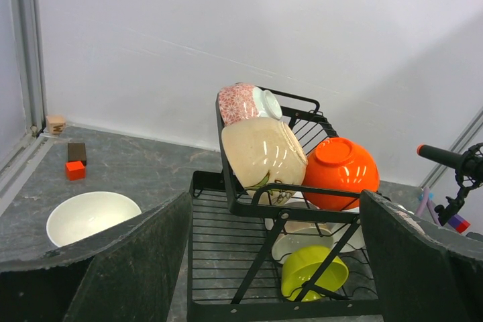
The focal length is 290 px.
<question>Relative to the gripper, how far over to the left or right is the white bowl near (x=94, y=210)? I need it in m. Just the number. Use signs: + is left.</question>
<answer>+0.289</answer>
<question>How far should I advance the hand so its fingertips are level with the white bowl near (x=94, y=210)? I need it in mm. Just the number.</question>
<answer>152</answer>
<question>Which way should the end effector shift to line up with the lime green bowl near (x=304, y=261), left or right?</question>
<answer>right</answer>
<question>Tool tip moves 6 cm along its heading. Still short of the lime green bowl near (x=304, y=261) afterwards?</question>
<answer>Yes.</answer>
